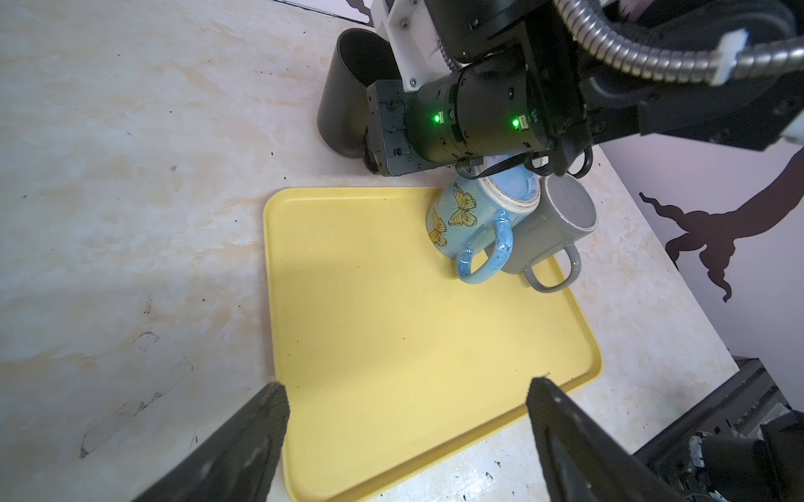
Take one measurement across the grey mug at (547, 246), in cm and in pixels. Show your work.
Actual span ≈ 13.5 cm
Opposite edges: (533, 287), (572, 177)
Span in pixels = √((572 - 533)² + (287 - 177)²) = 117 px
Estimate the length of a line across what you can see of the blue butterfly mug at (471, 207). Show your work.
Actual span ≈ 9.1 cm
Opposite edges: (445, 188), (513, 238)
Span in pixels = √((513 - 445)² + (238 - 188)²) = 84 px
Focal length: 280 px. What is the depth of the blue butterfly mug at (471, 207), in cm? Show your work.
Depth = focal length × actual span / span in pixels = 280 × 9.1 / 84 = 30.3 cm
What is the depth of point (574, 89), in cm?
13.9
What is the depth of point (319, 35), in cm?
45.5
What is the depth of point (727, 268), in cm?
55.0
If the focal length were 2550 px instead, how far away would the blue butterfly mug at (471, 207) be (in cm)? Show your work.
Depth = focal length × actual span / span in pixels = 2550 × 9.1 / 84 = 276.2 cm
